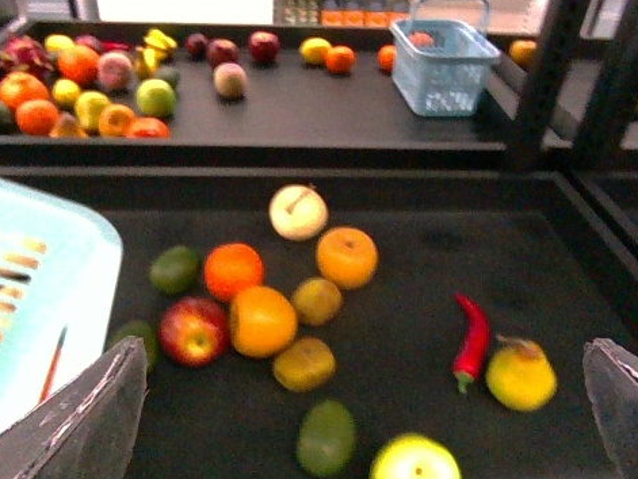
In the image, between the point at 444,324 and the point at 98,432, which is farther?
the point at 444,324

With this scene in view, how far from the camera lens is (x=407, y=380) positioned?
2.162 feet

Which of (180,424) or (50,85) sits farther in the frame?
(50,85)

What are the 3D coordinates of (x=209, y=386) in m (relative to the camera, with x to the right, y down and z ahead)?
(-0.128, 0.172, 0.630)

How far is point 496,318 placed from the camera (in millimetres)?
761

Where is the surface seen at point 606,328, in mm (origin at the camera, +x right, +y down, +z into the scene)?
(410, 127, 765)

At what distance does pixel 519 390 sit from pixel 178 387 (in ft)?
1.278

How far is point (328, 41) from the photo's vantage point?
1.810m

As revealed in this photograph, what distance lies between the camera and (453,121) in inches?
55.08

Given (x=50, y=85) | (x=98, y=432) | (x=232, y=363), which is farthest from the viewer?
(x=50, y=85)

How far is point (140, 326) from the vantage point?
645 mm

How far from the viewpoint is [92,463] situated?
0.261 ft

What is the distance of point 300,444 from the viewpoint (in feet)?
1.788

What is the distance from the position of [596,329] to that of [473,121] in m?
0.776

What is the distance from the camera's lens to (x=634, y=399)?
8.5cm

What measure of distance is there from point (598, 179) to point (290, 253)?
60.1 cm

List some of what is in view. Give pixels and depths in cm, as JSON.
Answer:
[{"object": "red chili", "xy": [469, 337], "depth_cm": 69.5}, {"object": "small blue basket", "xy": [442, 61], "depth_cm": 131.3}, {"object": "red apple", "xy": [193, 330], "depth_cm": 62.5}, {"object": "black shelf tray", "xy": [426, 274], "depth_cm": 83.1}, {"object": "green fruit", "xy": [327, 439], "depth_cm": 53.8}, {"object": "lemon", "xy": [520, 374], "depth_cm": 60.5}]

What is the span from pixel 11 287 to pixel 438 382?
0.477 metres
